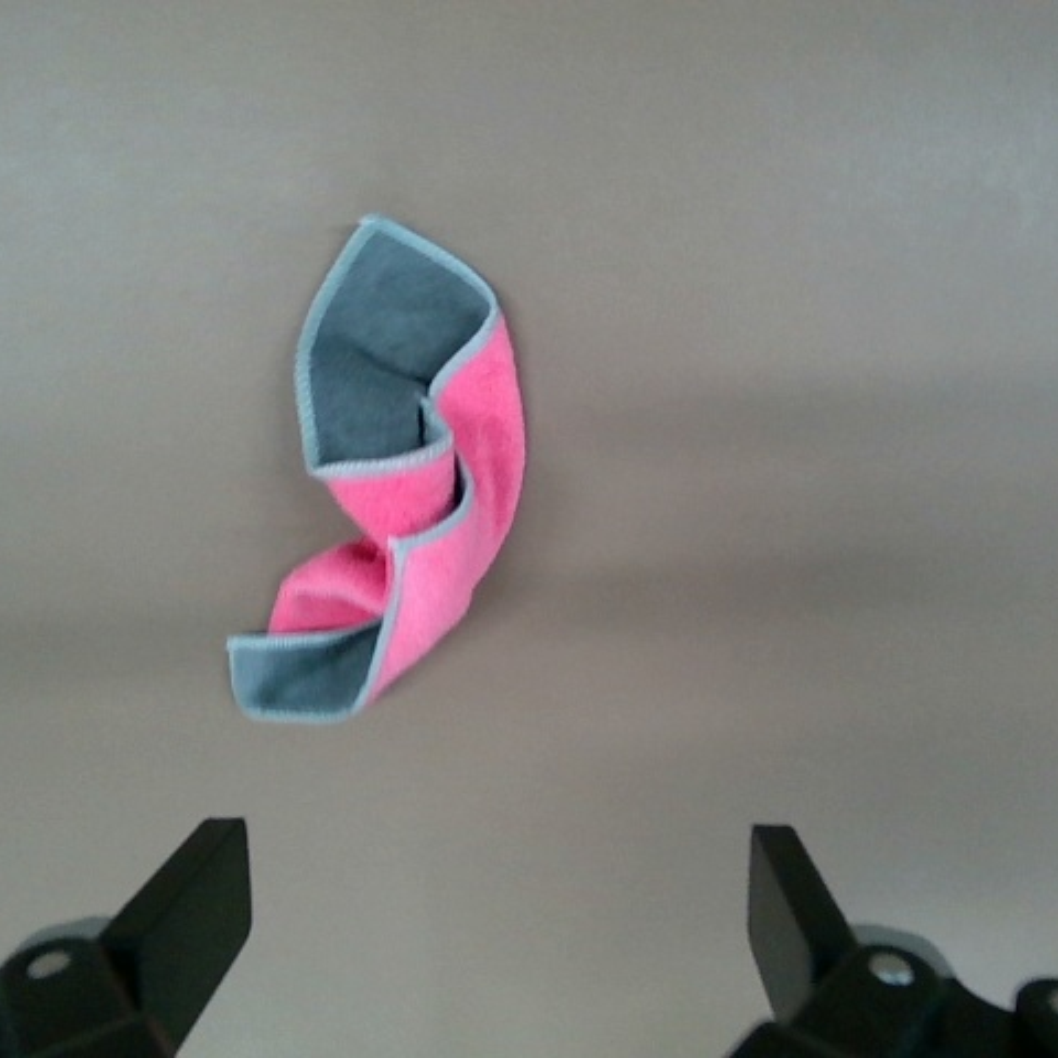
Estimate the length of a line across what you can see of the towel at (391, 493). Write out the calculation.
True size ≈ 22.4 cm
Edge pixels: (338, 718), (448, 255)
Size in the image = √((448 − 338)² + (718 − 255)²) = 476 px
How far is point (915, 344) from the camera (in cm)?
40.5
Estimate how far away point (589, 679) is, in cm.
44.1
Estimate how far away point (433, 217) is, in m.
0.370
